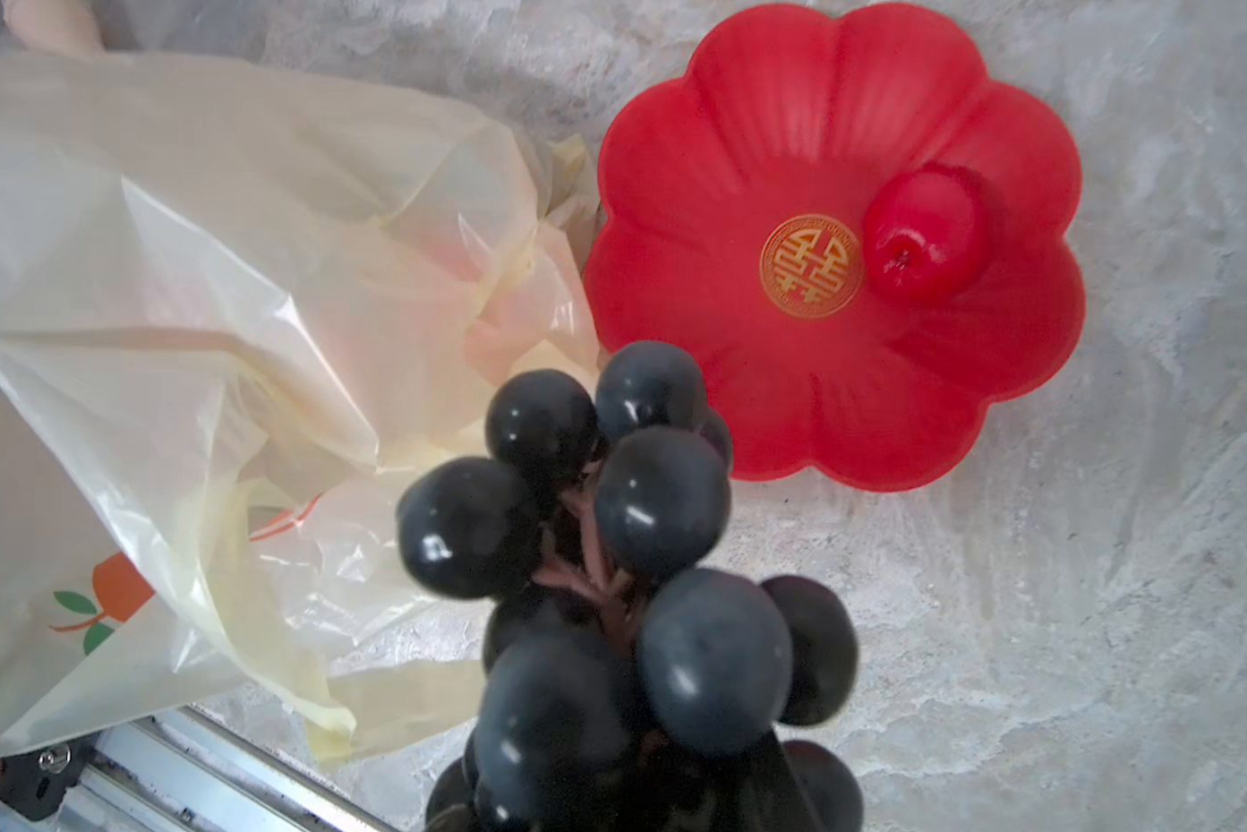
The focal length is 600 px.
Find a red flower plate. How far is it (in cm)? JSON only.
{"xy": [750, 155], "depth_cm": 37.1}
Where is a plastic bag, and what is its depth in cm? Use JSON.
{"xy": [249, 271], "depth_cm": 16.9}
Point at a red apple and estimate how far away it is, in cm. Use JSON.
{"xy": [929, 227], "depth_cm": 30.8}
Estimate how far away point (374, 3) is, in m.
0.439
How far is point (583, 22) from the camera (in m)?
0.415
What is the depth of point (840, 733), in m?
0.317
